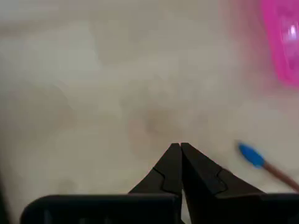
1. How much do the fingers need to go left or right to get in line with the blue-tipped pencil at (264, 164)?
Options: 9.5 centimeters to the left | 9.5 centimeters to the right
9.5 centimeters to the right
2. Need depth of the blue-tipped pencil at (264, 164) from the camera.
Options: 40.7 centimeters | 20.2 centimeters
20.2 centimeters
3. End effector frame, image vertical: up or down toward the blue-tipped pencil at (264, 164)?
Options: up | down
down
